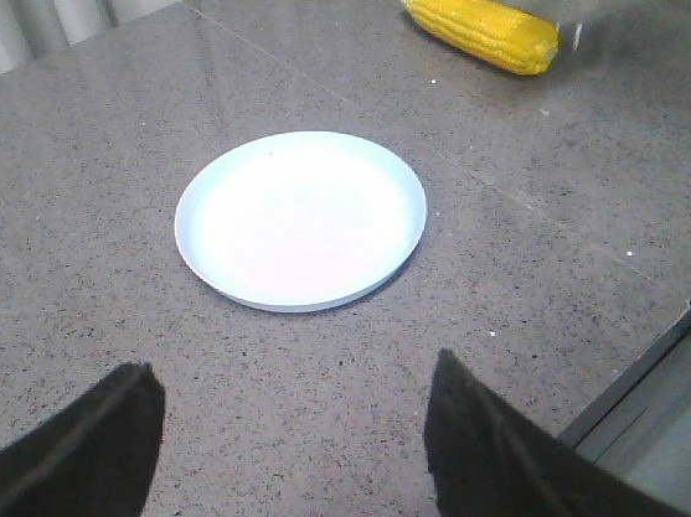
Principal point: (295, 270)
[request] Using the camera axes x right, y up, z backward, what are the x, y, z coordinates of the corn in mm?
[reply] [196, 199, -536]
